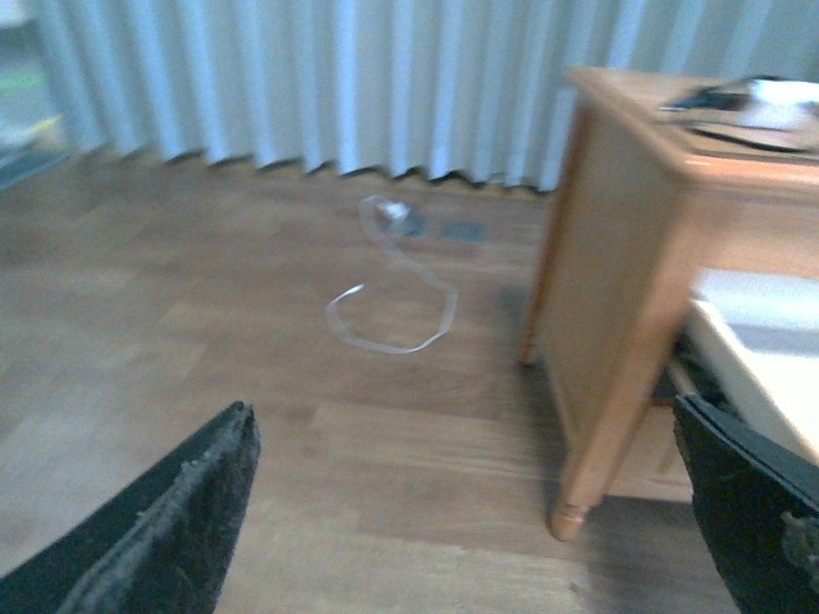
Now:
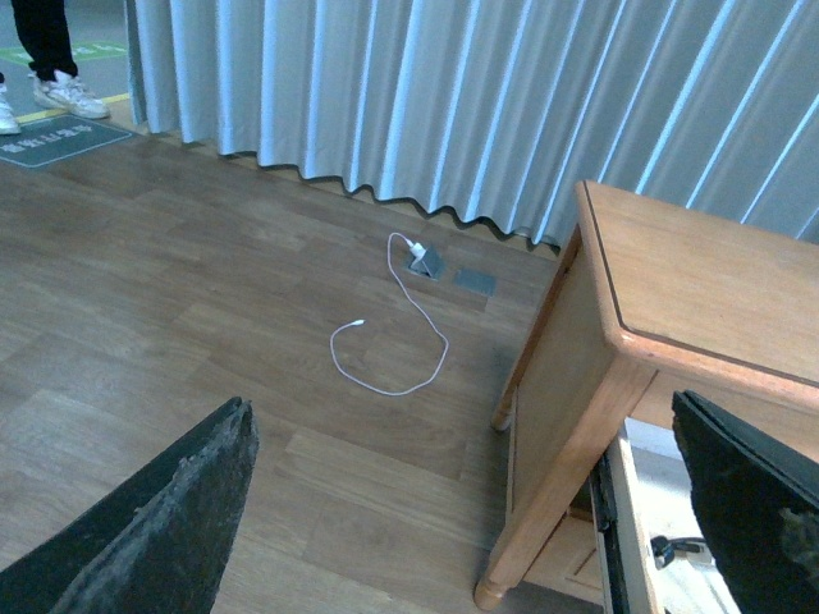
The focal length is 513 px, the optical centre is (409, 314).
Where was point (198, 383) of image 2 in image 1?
[199, 379]
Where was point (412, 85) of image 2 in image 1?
[354, 44]
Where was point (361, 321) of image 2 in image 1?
[355, 289]
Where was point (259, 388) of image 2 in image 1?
[266, 372]
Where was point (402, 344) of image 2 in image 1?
[404, 303]
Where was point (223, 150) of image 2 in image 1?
[168, 153]
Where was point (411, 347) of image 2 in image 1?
[414, 303]
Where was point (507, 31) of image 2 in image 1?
out of view
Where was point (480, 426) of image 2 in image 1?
[506, 365]
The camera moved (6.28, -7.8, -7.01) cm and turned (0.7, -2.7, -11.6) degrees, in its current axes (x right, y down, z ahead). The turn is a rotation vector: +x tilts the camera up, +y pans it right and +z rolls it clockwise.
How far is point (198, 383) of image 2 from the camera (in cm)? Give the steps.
In image 1: (199, 379)
Lens distortion: small
Corrected for the turn = (199, 379) rotated by (-0.7, 2.7, 11.6) degrees = (217, 344)
Disparity in y = 344 − 383 = -39 px
Pixels from centre = 344 − 314 = 30 px
Depth = (focal length × move down − pixels from centre × move ahead) / disparity = (513 × (-7.8) − 30 × (-7.01)) / (-39) = (-4001.4 − (-210.3)) / (-39) = -3791.1 / (-39) = 97.2 cm
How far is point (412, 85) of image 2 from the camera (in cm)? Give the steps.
In image 1: (354, 44)
Lens distortion: small
Corrected for the turn = (354, 44) rotated by (-0.7, 2.7, 11.6) degrees = (433, 49)
Disparity in y = 49 − 85 = -36 px
Pixels from centre = 49 − 314 = -265 px
Depth = (focal length × move down − pixels from centre × move ahead) / disparity = (513 × (-7.8) − (-265) × (-7.01)) / (-36) = (-4001.4 − 1857.65) / (-36) = -5859.05 / (-36) = 162.8 cm
